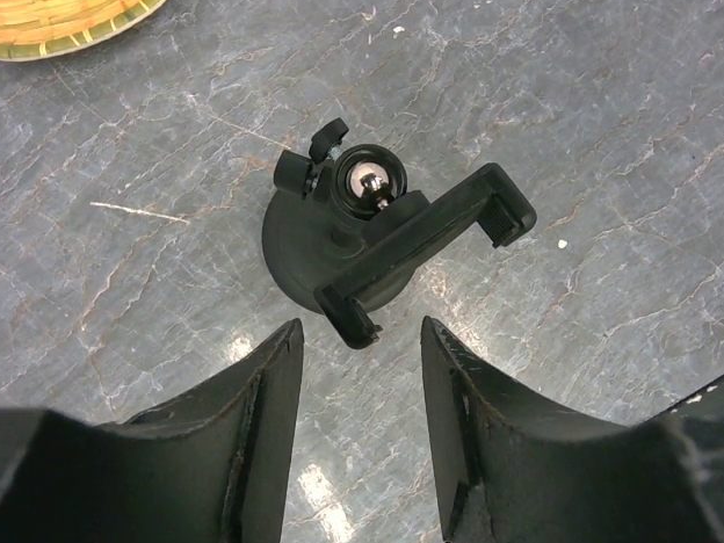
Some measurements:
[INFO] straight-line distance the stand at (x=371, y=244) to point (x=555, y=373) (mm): 248
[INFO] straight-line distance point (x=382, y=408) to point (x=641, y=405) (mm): 198
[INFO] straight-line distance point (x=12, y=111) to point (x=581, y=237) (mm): 420
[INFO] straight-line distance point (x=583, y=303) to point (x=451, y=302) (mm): 102
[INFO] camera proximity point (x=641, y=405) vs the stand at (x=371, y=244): stand at (x=371, y=244)
